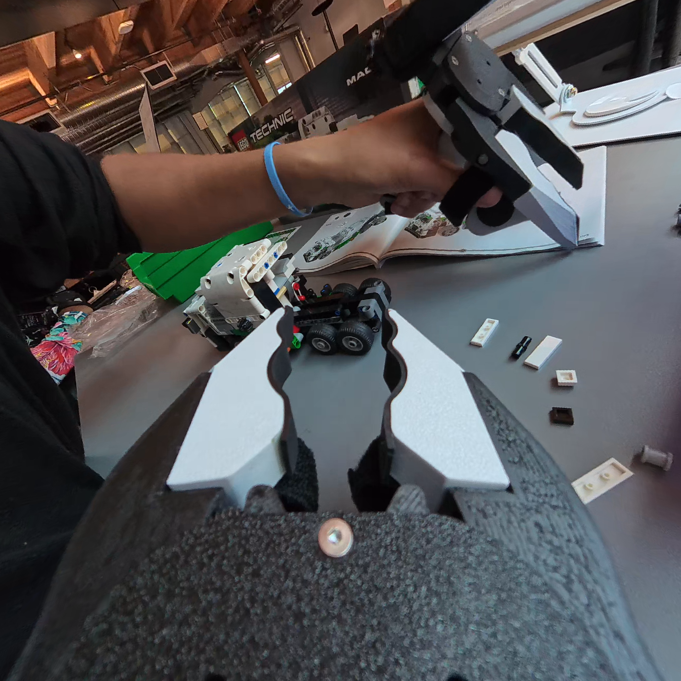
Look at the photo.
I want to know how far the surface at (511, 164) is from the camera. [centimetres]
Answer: Roughly 18.1 centimetres from the viewpoint.
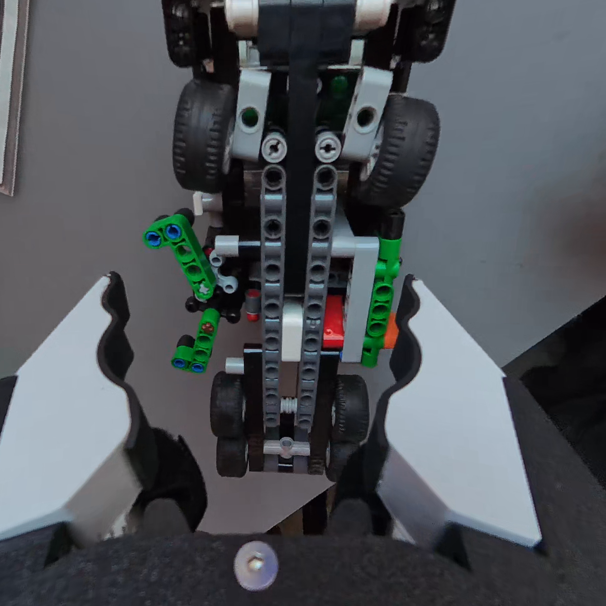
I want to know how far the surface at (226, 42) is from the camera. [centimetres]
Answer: Roughly 10.4 centimetres from the viewpoint.
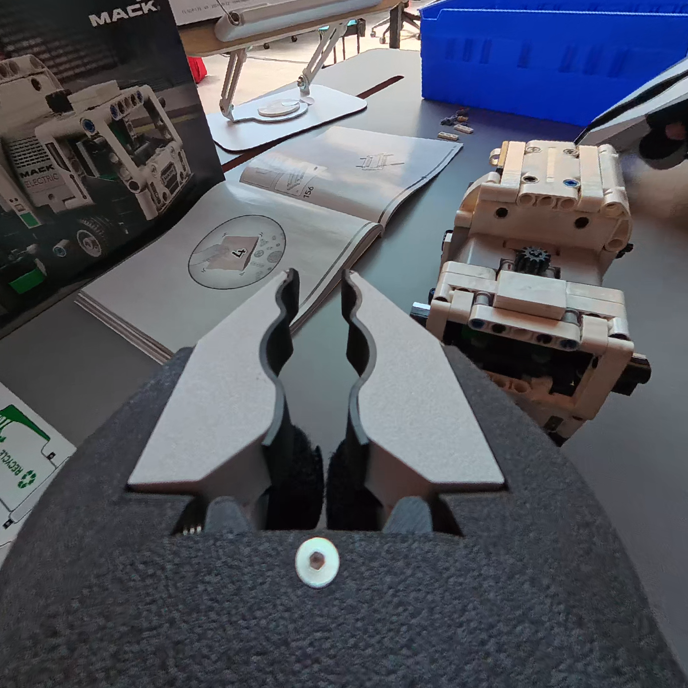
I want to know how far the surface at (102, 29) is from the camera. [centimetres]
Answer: Roughly 21.9 centimetres from the viewpoint.
